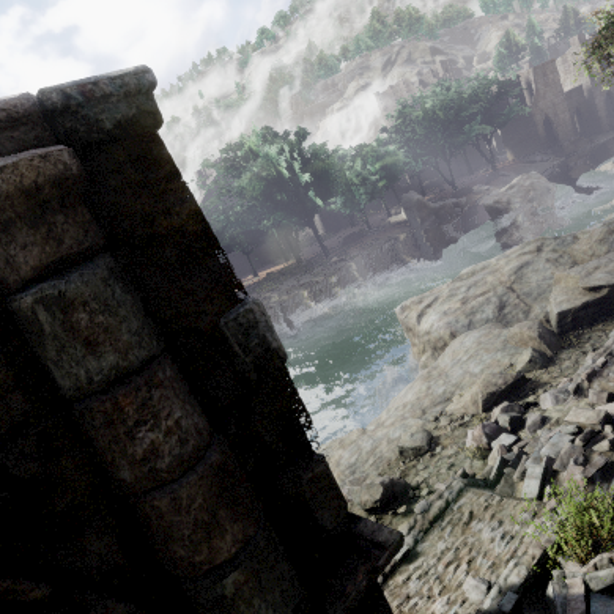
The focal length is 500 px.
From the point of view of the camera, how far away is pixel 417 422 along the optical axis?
1169 cm

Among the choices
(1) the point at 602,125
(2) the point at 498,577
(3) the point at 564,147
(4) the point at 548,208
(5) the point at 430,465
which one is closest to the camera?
(2) the point at 498,577

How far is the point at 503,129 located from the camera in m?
66.2

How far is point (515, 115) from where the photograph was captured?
208 feet

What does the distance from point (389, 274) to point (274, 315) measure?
30.5ft

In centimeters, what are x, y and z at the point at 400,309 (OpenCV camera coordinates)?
(354, 10, 1887)

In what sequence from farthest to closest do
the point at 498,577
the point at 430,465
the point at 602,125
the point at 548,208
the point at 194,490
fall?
1. the point at 602,125
2. the point at 548,208
3. the point at 430,465
4. the point at 498,577
5. the point at 194,490

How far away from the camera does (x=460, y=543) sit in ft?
21.6

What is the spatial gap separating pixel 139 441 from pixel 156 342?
55 cm

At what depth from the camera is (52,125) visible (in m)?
2.83

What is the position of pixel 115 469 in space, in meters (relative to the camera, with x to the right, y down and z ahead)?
(-1.06, 0.90, 2.83)

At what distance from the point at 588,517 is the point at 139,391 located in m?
5.51

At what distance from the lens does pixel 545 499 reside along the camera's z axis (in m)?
6.59

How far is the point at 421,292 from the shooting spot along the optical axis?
32076 millimetres

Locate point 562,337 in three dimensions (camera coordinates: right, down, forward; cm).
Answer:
(654, 79, 1260)

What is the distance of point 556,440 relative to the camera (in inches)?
298

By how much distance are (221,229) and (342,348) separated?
21448 millimetres

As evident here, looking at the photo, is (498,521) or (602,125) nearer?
(498,521)

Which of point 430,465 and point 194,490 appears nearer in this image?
point 194,490

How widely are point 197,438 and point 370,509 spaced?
6.87 metres

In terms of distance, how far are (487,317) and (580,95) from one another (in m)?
64.2

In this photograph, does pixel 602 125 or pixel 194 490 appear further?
pixel 602 125

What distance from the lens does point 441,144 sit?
5463cm
